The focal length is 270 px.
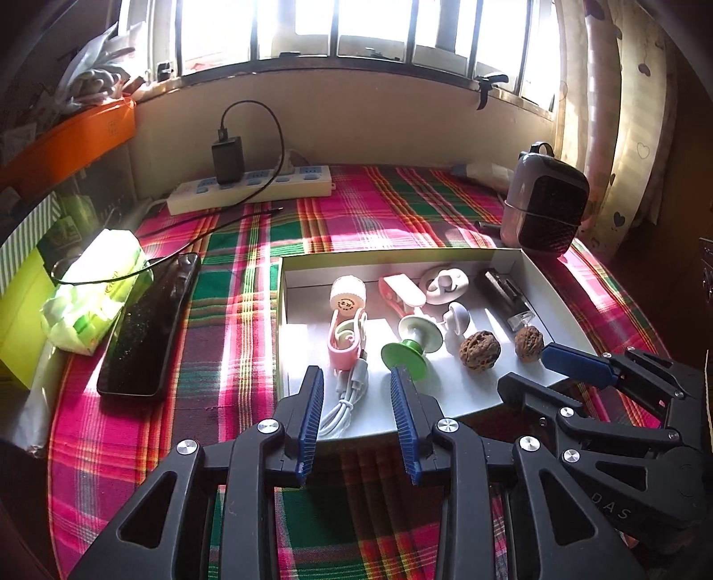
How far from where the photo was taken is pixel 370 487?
13.3cm

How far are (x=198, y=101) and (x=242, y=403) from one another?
48.8 centimetres

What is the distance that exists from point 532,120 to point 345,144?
0.47 m

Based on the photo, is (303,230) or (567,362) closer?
(567,362)

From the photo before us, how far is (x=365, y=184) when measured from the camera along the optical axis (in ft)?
1.38

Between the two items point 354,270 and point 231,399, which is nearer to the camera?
point 231,399

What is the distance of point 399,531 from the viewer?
4.48 inches

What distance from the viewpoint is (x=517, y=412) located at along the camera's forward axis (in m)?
0.17

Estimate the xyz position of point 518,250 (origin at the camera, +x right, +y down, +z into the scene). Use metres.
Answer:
(0.172, -0.055, 0.251)

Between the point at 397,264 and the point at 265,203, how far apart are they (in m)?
0.23

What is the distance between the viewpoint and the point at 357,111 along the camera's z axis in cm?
41.3

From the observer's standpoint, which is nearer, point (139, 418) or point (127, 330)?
point (139, 418)

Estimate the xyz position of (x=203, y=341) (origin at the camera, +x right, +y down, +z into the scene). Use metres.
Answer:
(-0.122, 0.030, 0.195)

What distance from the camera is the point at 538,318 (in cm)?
23.0

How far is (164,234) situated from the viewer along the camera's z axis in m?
0.30

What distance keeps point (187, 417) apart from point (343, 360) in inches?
4.61

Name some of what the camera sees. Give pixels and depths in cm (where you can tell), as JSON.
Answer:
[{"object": "green-and-white spool", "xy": [410, 348], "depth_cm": 16.3}, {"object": "coiled white cable", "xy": [352, 393]}, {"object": "pink holder", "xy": [346, 344], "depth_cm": 18.2}, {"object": "shallow white box", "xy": [530, 268], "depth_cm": 23.9}, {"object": "black flat slab", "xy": [147, 330], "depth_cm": 18.1}, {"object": "power strip", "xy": [250, 190], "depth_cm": 34.7}]

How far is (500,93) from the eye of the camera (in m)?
0.40
